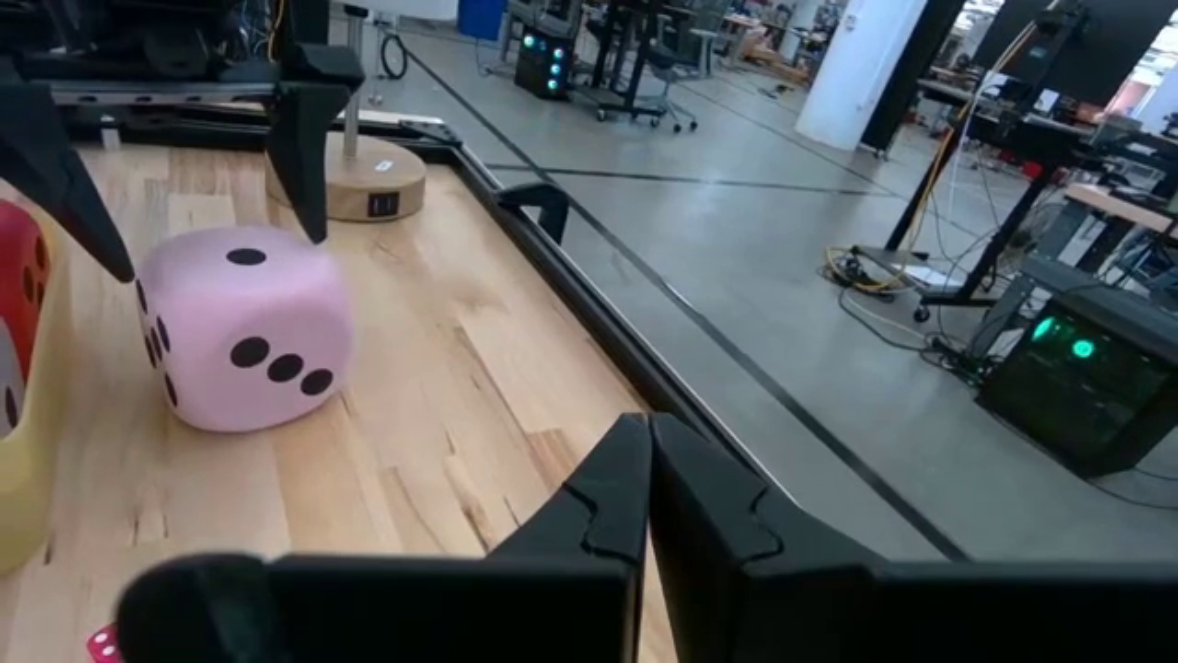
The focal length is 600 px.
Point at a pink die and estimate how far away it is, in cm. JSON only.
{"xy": [243, 291], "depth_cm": 26.7}
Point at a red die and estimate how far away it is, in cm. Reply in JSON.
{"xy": [34, 256], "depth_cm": 27.1}
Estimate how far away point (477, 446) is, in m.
0.34
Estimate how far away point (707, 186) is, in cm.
392.4
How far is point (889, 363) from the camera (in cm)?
252.1
